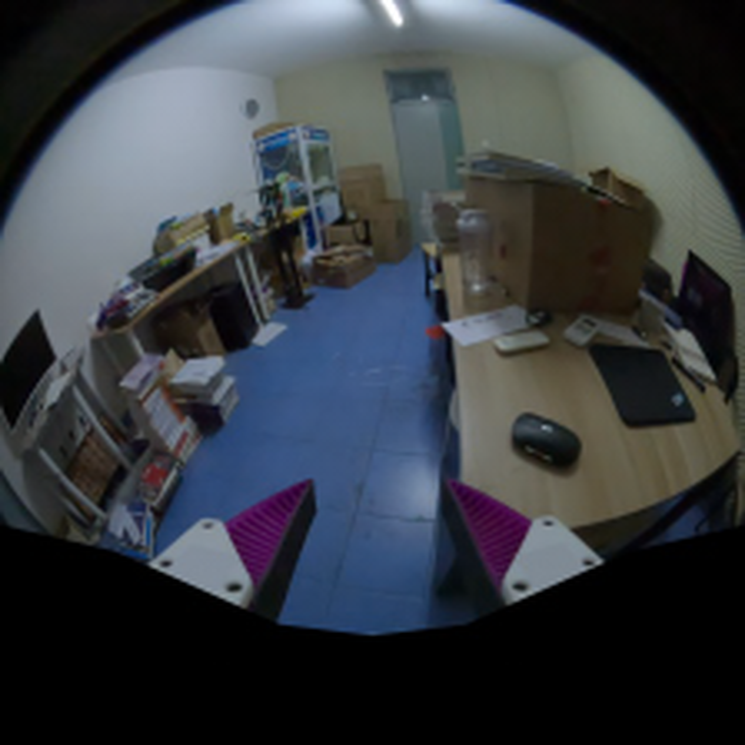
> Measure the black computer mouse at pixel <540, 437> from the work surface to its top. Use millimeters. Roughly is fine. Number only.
30
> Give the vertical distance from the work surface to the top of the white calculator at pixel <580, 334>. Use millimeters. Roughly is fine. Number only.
18
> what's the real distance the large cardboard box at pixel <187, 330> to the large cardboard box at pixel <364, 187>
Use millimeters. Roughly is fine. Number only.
2364
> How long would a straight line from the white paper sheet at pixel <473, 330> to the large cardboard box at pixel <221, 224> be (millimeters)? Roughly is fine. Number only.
2252
